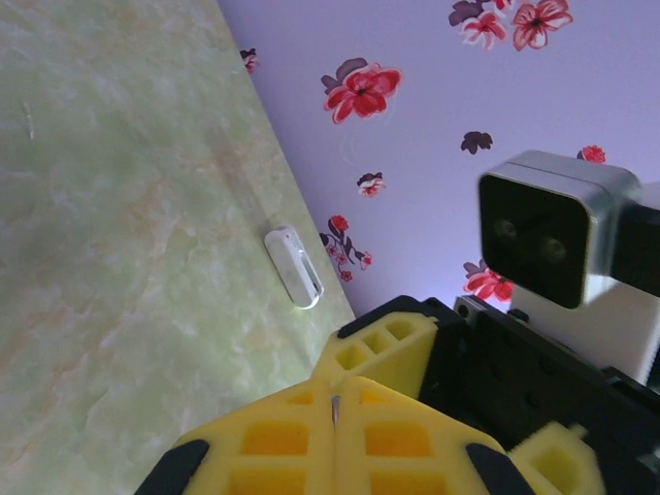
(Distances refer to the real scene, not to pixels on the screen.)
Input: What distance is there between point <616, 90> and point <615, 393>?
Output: ~0.54 metres
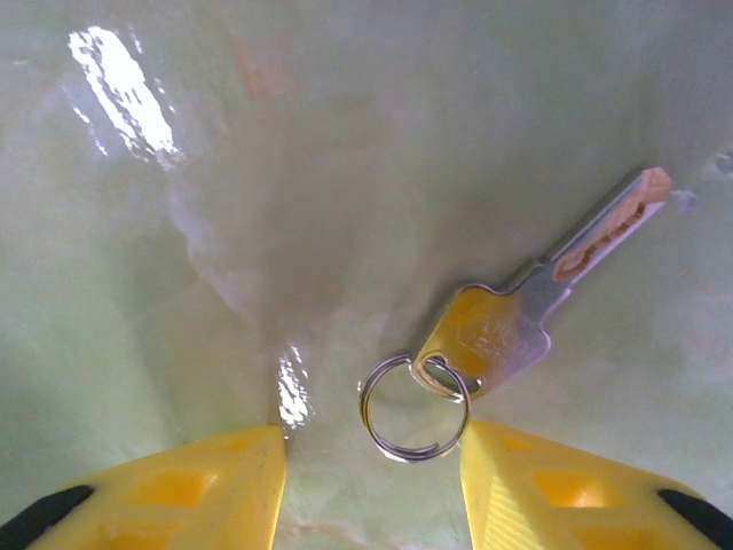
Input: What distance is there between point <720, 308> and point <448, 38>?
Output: ~0.07 metres
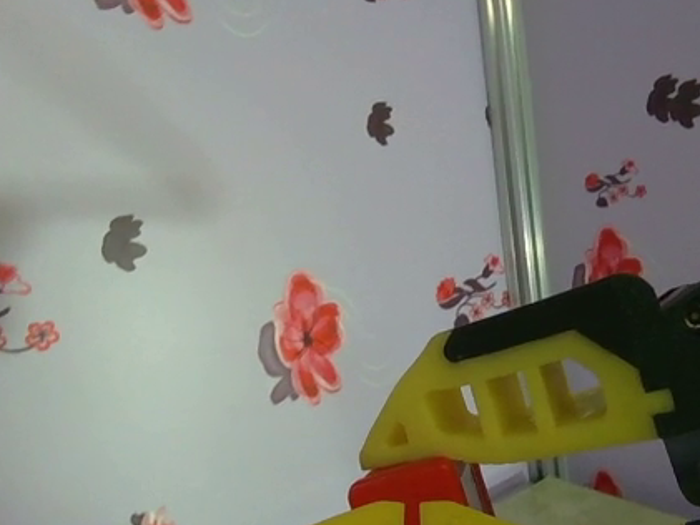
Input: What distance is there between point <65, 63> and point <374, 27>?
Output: ~0.29 metres
